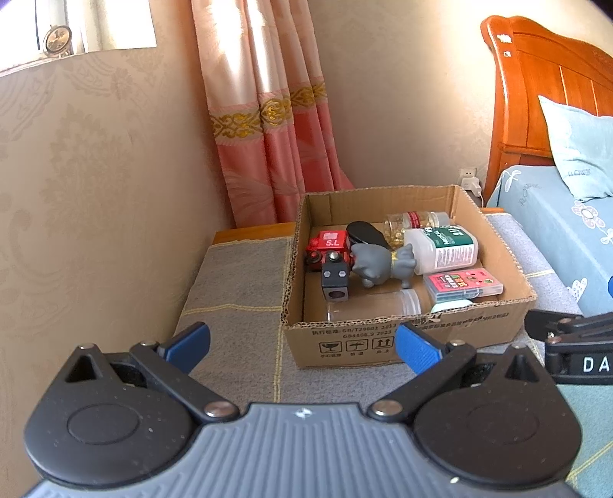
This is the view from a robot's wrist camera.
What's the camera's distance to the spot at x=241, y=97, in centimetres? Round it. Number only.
44
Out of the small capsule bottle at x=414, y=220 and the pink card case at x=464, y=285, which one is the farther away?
small capsule bottle
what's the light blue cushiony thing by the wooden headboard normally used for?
resting your head on
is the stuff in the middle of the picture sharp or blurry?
fairly sharp
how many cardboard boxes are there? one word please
one
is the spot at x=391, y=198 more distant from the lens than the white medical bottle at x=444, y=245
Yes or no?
yes
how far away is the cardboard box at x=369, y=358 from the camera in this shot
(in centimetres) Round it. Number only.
27
